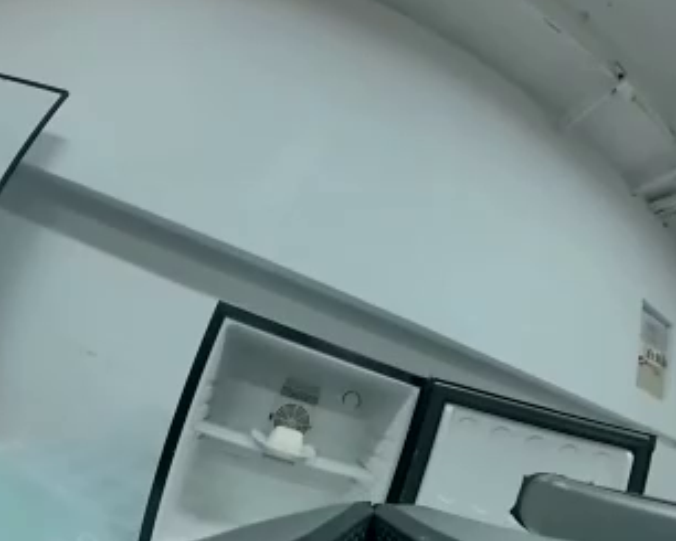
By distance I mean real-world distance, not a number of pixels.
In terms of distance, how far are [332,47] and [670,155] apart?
2096 millimetres

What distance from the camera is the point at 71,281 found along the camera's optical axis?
3.474ft

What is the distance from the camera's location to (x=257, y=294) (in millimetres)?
1178

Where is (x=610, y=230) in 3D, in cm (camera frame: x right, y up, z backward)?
(159.6, 30.3, -162.5)

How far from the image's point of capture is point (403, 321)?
1.17 meters

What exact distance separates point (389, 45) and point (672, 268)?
243.0 cm

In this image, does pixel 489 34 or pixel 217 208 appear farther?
pixel 489 34

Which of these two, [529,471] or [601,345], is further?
[601,345]

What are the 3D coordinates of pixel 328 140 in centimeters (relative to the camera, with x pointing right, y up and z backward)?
(-4.3, 50.4, -128.7)

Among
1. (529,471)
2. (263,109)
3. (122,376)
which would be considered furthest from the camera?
(263,109)

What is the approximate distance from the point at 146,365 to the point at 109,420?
0.745 ft

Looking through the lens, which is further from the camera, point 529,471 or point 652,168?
point 652,168

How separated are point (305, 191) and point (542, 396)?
4.419 feet

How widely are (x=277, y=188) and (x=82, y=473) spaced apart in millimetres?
1033

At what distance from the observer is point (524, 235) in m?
1.41

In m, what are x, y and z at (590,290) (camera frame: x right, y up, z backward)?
(1.297, -0.058, -1.440)

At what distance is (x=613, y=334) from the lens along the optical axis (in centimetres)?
141.0

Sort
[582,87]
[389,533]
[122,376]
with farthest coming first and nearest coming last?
[582,87] → [122,376] → [389,533]

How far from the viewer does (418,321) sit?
1162 mm

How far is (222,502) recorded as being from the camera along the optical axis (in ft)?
2.06

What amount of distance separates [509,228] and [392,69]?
92.3cm

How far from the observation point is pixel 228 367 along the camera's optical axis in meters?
0.72

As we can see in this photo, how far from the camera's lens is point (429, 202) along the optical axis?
1.32 metres
